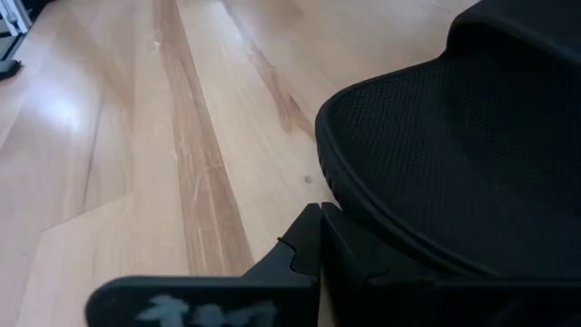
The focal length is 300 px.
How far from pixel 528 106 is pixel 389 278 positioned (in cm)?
11.2

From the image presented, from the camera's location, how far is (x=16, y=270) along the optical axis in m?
0.132

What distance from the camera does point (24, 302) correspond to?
120 millimetres

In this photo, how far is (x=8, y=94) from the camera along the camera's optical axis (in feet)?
0.841

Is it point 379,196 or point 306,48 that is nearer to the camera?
point 379,196

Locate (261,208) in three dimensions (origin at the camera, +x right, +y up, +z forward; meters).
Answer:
(-0.013, -0.019, 0.126)

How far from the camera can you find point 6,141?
0.208m

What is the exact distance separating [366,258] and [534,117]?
0.342 feet

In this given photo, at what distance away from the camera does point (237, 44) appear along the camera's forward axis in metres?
0.231

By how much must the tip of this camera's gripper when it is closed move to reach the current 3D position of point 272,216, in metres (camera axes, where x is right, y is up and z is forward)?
(-0.018, -0.003, 0.013)

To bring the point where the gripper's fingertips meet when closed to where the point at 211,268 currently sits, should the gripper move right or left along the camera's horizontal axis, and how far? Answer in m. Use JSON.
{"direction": "left", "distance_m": 0.041}

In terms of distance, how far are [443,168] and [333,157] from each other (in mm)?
38

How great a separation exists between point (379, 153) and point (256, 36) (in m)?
0.173

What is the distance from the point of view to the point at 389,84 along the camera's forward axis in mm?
128

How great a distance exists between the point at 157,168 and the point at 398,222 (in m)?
0.127

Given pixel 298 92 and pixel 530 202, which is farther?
pixel 298 92

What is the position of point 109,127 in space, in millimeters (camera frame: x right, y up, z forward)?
(-122, 25, 194)

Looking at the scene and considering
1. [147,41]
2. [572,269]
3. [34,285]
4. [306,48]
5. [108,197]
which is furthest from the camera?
[147,41]

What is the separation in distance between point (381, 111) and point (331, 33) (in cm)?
12.4

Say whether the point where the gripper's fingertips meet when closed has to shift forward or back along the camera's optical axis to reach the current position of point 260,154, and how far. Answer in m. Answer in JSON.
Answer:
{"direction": "forward", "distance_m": 0.037}

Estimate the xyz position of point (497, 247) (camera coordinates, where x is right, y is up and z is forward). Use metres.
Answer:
(0.061, -0.024, 0.085)

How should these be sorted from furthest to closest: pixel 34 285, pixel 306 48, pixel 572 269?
pixel 306 48
pixel 34 285
pixel 572 269

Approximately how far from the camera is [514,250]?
0.085 metres

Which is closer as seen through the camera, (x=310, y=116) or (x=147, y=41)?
(x=310, y=116)

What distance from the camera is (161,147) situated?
168 millimetres

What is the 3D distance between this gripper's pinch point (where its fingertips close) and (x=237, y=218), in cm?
3.8

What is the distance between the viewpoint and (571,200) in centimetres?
9.4
